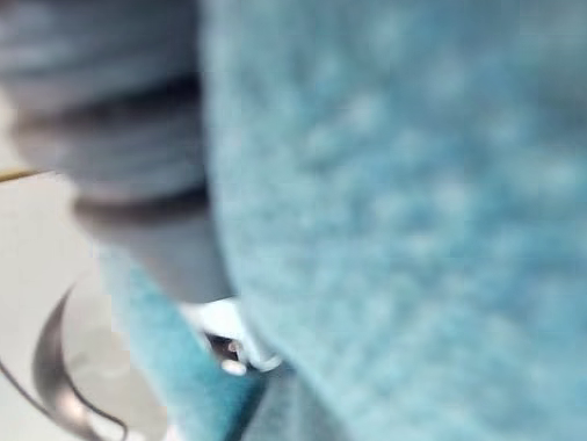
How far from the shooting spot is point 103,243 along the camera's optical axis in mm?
79

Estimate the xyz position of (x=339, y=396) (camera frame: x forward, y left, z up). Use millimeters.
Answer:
(58, -8, -31)

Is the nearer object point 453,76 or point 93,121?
point 453,76

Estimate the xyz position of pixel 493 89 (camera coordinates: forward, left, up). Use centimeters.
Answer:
(3.6, -2.1, 1.3)

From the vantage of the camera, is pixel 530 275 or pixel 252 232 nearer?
pixel 530 275

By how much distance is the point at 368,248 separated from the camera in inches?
2.50

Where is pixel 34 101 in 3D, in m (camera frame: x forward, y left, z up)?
(0.064, 0.046, 0.021)

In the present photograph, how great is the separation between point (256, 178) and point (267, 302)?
0.026 metres

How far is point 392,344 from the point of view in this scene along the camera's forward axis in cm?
5.0

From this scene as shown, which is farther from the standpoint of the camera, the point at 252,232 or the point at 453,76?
the point at 252,232

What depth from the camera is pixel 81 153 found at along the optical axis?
0.067 m

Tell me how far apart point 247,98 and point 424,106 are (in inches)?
1.10

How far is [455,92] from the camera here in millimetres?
38

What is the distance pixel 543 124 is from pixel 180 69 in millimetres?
54

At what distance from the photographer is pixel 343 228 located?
0.066 metres

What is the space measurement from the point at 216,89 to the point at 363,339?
0.158ft

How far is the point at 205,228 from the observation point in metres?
0.075

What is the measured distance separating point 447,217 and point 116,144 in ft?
0.190

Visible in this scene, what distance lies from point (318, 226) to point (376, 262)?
0.042ft

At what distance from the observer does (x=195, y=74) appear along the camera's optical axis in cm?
6.3

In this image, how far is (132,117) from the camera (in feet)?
0.209
